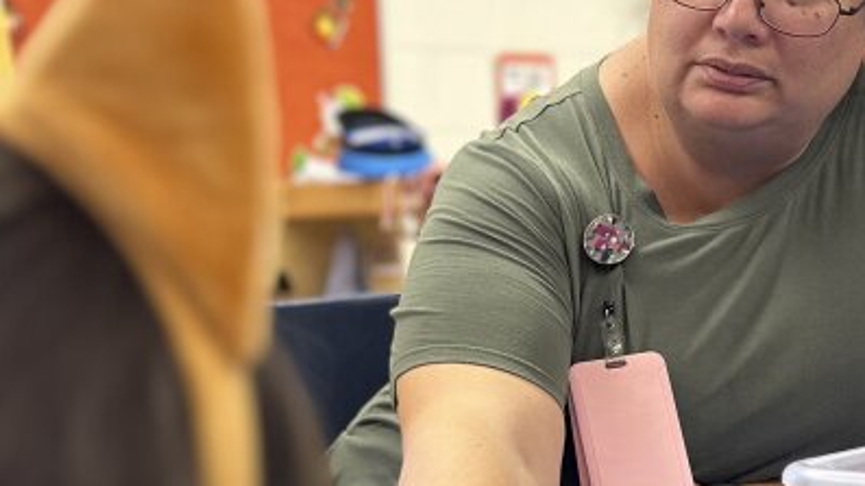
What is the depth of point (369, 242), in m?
3.814
